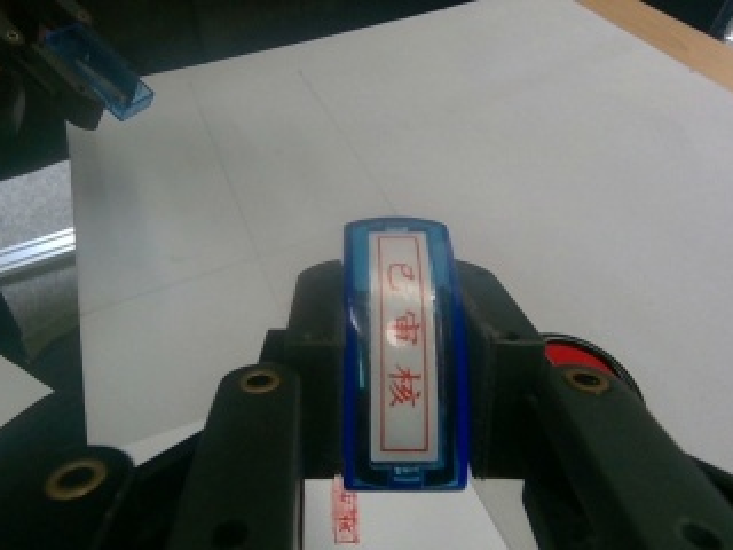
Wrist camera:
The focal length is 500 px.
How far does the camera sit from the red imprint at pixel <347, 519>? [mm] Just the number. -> 209
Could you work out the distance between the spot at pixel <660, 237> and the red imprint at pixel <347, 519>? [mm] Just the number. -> 245
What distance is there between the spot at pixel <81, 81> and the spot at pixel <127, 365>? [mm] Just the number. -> 144
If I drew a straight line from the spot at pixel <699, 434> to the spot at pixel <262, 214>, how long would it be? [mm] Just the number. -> 264
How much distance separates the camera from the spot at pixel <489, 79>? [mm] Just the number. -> 420
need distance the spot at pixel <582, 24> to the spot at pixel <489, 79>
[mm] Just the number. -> 136
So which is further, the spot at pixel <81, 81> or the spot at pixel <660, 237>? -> spot at pixel <660, 237>
